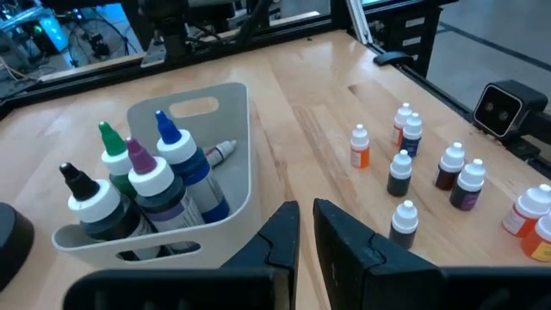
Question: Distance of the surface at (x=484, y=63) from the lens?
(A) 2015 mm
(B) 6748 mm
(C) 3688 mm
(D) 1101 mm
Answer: A

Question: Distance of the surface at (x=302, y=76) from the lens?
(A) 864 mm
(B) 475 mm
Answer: B

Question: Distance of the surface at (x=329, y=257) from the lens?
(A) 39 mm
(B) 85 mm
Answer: B

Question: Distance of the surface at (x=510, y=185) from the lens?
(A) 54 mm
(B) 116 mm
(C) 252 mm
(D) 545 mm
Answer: C

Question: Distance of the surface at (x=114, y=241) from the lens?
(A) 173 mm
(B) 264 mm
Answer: A

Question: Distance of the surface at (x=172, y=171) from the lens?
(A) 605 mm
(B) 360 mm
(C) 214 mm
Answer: C

